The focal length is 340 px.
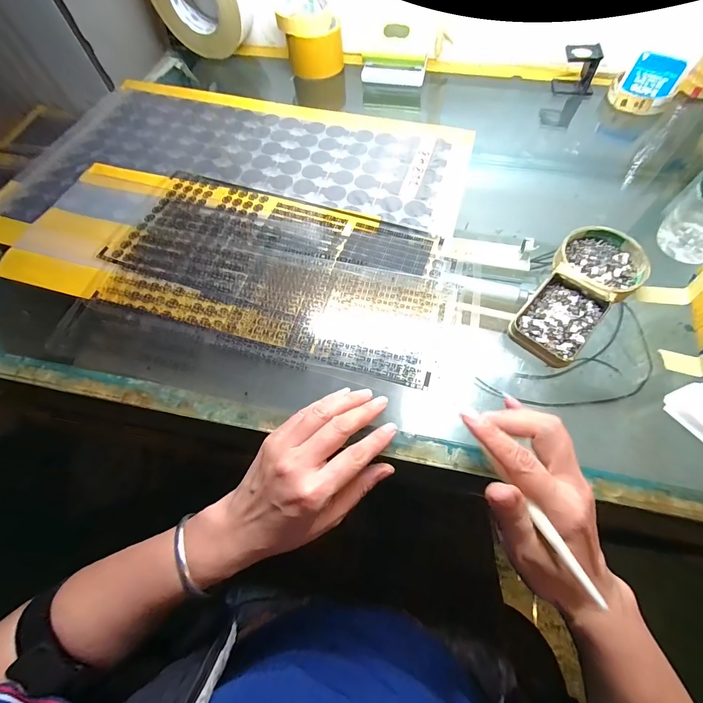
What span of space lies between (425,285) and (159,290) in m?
0.28

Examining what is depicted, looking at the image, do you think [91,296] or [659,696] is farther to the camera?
[91,296]

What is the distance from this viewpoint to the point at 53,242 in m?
0.40

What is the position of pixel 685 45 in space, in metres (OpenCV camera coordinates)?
(0.485, -0.446, 0.450)

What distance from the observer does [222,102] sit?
51.6 centimetres

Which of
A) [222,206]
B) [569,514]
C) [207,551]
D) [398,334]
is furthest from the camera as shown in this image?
[222,206]

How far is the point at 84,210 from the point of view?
43.8 cm

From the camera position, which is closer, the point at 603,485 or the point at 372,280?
the point at 603,485

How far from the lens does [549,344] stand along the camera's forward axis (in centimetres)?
30.1

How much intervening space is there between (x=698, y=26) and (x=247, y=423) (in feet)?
2.59

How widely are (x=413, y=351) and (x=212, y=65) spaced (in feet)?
2.31

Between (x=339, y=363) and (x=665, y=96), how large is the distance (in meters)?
0.60

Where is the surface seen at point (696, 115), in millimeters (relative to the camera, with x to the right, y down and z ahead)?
(557, -382, 504)

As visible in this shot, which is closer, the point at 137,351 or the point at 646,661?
the point at 646,661

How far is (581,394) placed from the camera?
46.6cm

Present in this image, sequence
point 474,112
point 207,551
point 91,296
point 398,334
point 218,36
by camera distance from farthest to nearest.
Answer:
point 474,112
point 218,36
point 91,296
point 398,334
point 207,551

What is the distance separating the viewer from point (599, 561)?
213 millimetres

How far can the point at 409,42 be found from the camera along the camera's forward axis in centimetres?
52.9

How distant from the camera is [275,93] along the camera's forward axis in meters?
0.63

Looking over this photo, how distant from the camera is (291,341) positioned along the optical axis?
32.5cm

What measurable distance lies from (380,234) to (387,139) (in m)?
0.18

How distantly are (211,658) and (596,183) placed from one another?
87.5cm

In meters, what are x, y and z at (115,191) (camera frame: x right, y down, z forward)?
(-0.293, -0.202, 0.428)
